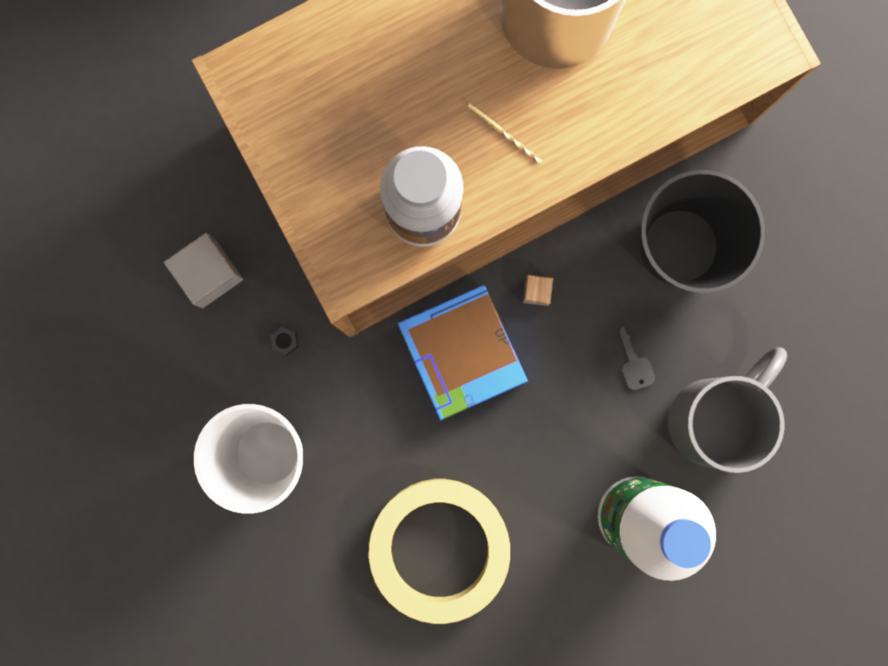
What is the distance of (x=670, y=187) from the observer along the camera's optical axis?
0.891 m

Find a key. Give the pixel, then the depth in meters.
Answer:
[635, 366], 0.955 meters

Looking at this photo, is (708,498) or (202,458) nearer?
(202,458)

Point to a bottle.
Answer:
(657,527)

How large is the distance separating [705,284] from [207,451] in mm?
387

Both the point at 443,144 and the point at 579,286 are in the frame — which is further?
the point at 579,286

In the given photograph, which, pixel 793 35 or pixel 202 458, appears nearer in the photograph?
pixel 793 35

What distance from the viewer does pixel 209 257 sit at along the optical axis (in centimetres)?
92.2

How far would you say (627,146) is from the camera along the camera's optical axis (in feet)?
2.619

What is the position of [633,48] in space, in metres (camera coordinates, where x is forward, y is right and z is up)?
(0.802, 0.125, 0.189)

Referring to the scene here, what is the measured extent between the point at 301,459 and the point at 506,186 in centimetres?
24.0

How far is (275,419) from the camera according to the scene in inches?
35.36

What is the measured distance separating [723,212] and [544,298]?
0.498ft

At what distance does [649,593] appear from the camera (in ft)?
3.110

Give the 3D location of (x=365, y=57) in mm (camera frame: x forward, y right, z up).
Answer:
(801, -52, 182)

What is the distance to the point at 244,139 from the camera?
79.7 centimetres

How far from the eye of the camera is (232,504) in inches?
33.74

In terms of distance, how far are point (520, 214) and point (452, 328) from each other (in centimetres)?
16.0

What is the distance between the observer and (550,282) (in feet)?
3.090
